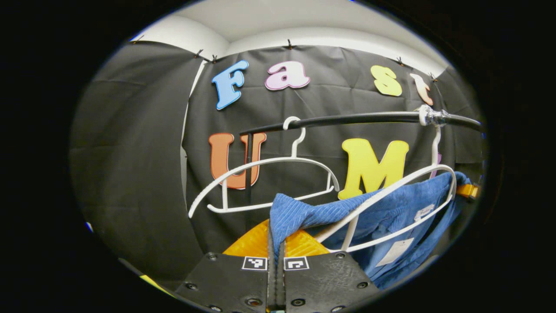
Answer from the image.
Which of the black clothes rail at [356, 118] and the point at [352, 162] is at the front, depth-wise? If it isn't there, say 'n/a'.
The black clothes rail at [356, 118] is closest.
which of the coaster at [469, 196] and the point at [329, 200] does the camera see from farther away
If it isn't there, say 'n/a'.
n/a
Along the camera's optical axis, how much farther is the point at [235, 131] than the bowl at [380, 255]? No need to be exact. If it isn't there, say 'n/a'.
n/a
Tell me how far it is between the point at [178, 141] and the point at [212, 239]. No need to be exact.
They're about 26in apart.
